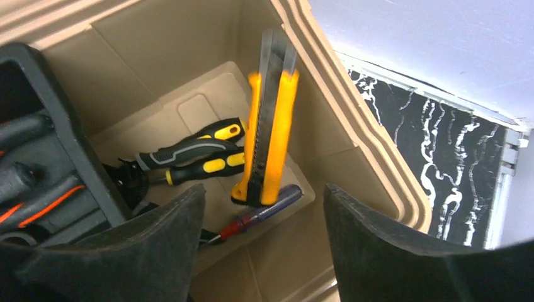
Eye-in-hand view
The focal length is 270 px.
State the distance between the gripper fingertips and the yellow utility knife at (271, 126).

I estimate 2.6 in.

